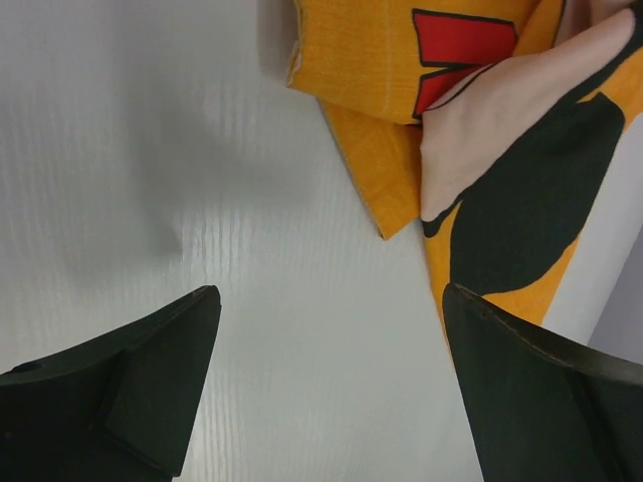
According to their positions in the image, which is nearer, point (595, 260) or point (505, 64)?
point (505, 64)

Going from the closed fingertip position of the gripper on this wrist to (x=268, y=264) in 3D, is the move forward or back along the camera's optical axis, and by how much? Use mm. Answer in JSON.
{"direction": "forward", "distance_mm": 33}

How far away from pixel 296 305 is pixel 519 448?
0.129 m

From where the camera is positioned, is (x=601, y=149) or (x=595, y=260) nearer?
(x=601, y=149)

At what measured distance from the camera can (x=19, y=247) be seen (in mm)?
125

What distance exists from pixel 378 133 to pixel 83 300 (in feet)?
0.461

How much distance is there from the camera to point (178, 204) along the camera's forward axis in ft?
0.486

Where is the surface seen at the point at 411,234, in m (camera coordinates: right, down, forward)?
(0.049, -0.004, 0.228)

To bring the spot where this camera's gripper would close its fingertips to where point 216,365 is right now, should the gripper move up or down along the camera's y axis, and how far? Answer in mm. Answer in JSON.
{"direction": "down", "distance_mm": 41}

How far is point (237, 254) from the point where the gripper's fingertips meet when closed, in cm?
4.7

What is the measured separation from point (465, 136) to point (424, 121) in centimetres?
2.1

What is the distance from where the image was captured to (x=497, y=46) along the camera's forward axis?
0.654ft

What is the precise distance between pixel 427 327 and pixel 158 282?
0.191 m

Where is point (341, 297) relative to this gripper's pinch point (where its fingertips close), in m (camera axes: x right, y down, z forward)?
(0.007, 0.012, 0.069)

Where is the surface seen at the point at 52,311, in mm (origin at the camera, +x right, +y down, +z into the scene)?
(-97, 25, 138)

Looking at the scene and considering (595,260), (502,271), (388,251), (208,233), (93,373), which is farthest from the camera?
(595,260)

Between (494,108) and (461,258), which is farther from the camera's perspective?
(461,258)

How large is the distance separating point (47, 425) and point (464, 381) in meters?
0.109

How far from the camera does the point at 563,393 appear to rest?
0.071 m

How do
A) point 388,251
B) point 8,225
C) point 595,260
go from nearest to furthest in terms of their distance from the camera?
1. point 8,225
2. point 388,251
3. point 595,260

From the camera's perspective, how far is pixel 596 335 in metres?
0.513

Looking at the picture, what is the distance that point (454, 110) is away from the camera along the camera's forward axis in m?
0.177

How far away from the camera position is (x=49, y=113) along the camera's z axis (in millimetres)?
117

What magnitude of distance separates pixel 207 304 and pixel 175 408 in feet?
0.119

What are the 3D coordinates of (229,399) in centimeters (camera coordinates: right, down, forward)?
(-5.1, 8.2, 20.4)

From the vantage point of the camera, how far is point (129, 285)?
14.9 cm

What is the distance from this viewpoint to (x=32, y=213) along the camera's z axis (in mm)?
124
